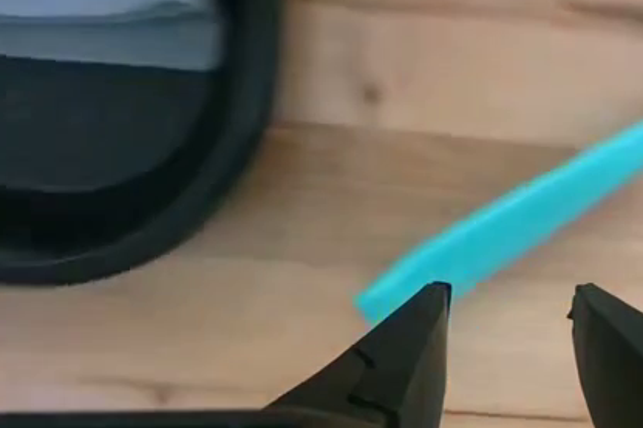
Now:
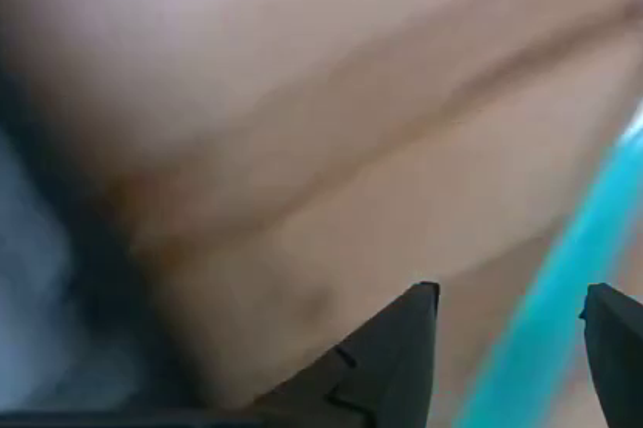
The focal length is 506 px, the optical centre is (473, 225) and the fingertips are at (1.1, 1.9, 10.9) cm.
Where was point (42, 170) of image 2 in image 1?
out of view
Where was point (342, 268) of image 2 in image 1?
[408, 78]
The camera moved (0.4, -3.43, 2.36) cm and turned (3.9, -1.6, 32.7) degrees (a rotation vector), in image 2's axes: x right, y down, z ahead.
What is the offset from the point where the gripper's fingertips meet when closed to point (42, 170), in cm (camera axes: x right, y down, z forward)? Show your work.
Match in image 1: out of view, so can't triangulate
Depth by eye ≈ 10.4 cm
Right of the camera = (x − centre x) × depth ÷ focal length = (42 − 473) × 10.4 ÷ 506 = -8.9 cm
Down from the camera = (y − centre y) × depth ÷ focal length = (170 − 225) × 10.4 ÷ 506 = -1.1 cm
From the fingertips = (right, down, depth) − fingertips = (-8.9, -1.1, 10.4) − (1.1, 1.9, 10.9) = (-10.0, -3.0, -0.5) cm
Between the fingers? no
